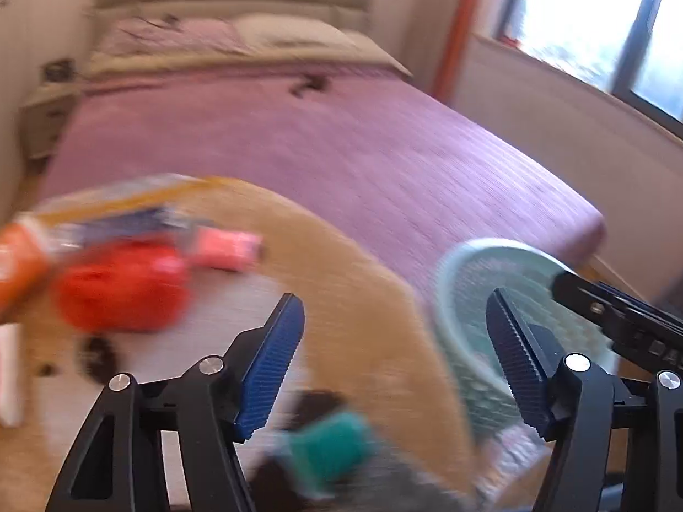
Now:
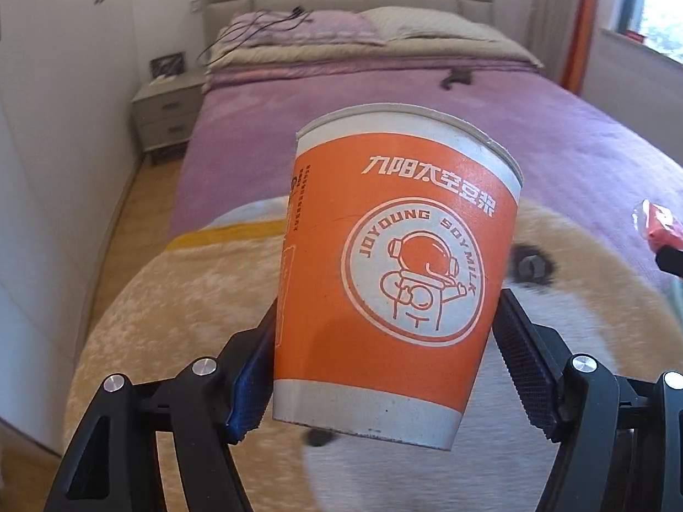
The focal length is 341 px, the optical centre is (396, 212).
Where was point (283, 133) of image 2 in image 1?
[130, 140]
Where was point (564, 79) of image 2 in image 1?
[434, 84]
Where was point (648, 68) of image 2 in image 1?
[522, 72]
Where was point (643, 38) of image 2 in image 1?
[519, 44]
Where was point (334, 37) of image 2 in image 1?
[200, 46]
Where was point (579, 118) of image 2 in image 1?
[429, 120]
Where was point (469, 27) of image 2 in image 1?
[334, 35]
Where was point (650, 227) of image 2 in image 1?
moved
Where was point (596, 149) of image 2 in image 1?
[438, 149]
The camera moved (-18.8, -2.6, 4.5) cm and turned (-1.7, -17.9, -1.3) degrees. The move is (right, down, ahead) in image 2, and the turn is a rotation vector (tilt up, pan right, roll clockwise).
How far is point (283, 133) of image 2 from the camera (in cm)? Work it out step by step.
In image 1: (130, 140)
Lens distortion: too large to triangulate
Depth ~ 90.5 cm
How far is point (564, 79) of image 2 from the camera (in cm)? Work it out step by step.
In image 1: (434, 84)
Lens distortion: too large to triangulate
Depth ~ 212.7 cm
